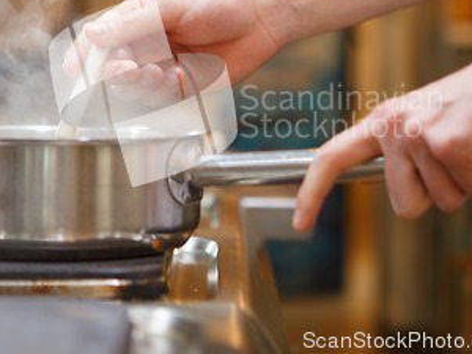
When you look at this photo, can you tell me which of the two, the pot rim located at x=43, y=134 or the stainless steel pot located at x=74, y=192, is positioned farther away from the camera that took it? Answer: The farther one is the pot rim.
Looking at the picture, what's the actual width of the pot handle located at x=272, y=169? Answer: Maybe 2.0 centimeters.
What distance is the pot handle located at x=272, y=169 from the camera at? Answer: Approximately 97.7 centimeters.
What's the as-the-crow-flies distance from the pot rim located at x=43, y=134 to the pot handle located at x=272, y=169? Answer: My estimate is 24.4 centimeters.
